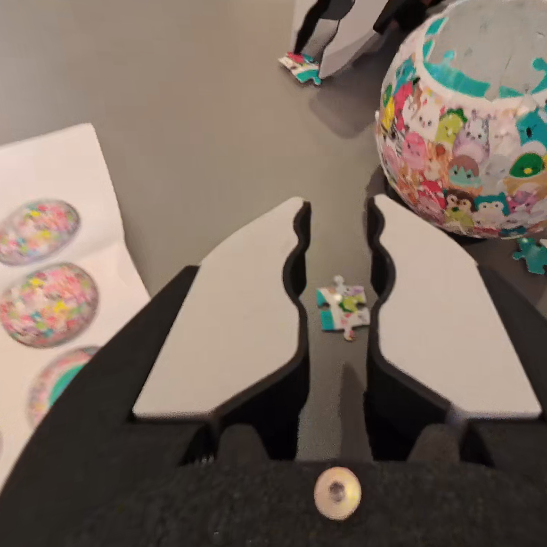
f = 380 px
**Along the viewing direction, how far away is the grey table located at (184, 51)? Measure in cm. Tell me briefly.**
Somewhere near 29.9 cm.

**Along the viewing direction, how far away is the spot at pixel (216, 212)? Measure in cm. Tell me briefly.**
Somewhere near 25.1 cm.

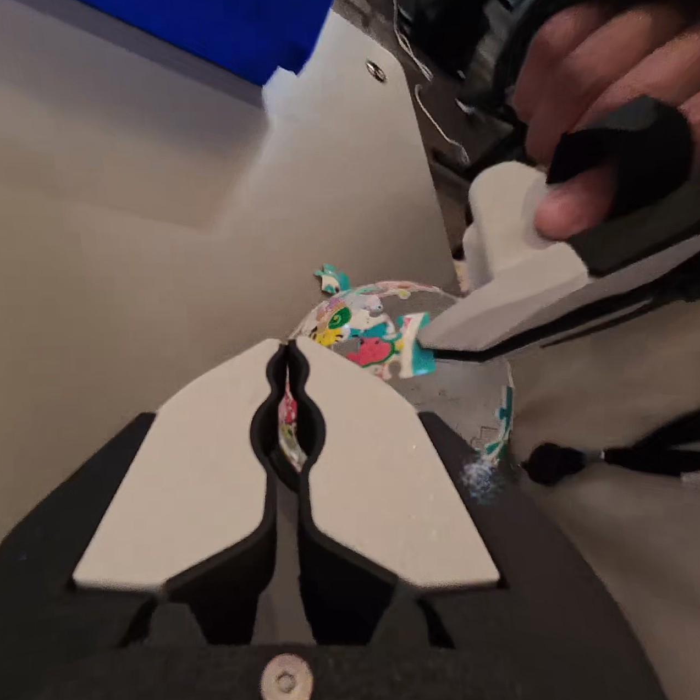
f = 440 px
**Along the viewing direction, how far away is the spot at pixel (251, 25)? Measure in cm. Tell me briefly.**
Somewhere near 37.1 cm.

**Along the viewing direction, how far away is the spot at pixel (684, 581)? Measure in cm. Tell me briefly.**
Somewhere near 27.9 cm.

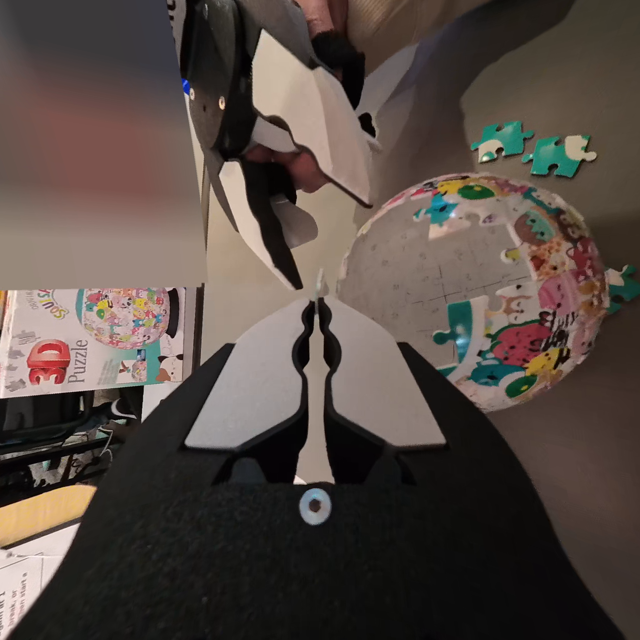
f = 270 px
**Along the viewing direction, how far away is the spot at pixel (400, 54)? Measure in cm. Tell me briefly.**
Somewhere near 26.9 cm.

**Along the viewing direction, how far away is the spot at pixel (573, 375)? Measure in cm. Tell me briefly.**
Somewhere near 17.4 cm.

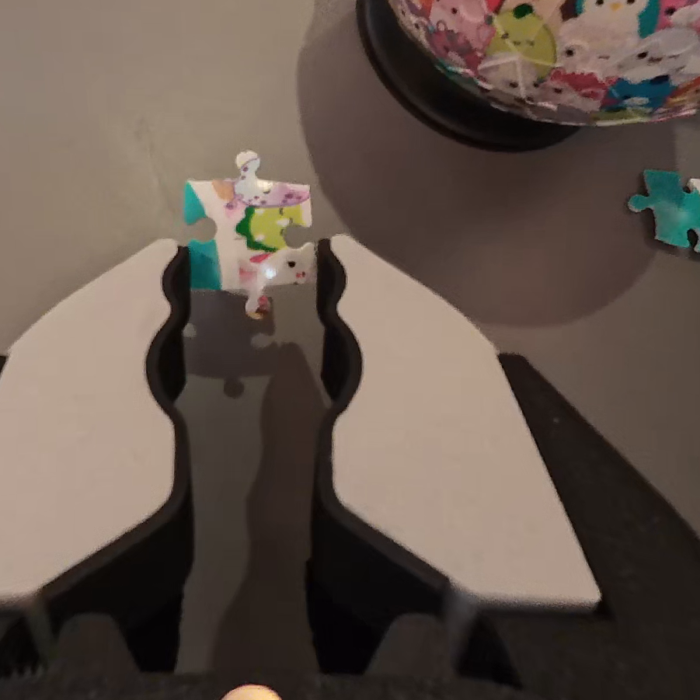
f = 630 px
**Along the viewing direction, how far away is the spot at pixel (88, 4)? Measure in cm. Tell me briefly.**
Somewhere near 16.8 cm.

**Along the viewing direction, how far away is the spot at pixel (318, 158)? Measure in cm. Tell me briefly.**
Somewhere near 18.4 cm.

